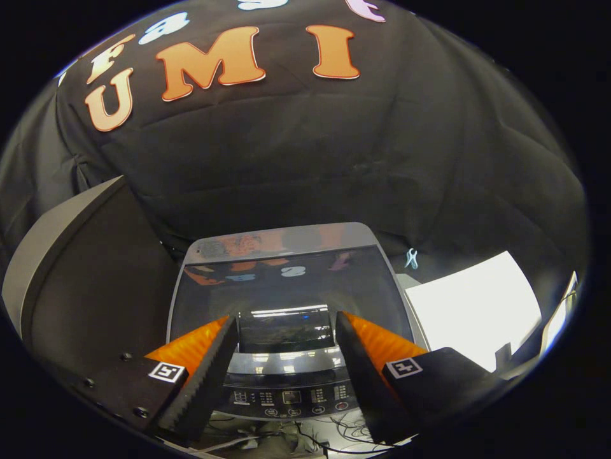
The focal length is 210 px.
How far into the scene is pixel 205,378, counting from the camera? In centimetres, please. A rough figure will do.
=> 6 centimetres
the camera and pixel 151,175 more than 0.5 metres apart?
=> yes
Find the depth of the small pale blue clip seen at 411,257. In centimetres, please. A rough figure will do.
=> 120 centimetres
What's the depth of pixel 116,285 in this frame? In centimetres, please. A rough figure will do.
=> 16 centimetres
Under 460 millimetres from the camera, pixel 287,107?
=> no
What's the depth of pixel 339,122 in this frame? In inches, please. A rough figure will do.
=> 26 inches
